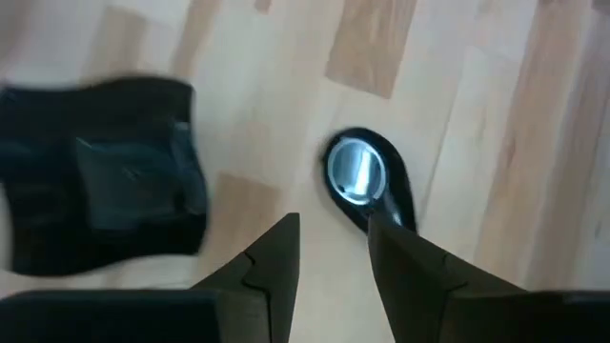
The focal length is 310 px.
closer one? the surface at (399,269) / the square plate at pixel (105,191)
the surface at (399,269)
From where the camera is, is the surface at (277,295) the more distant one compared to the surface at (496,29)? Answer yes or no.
no
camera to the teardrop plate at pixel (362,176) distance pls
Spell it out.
nineteen centimetres
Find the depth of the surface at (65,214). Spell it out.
sixteen centimetres
